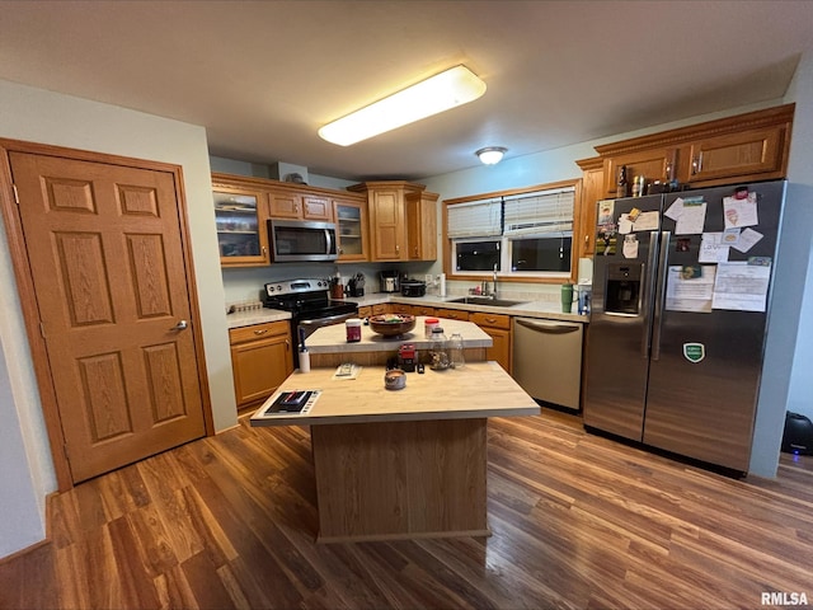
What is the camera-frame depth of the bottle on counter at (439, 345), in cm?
184.3
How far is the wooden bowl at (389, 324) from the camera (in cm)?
190.5
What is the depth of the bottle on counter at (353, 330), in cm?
191.6
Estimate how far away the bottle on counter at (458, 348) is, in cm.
187.7
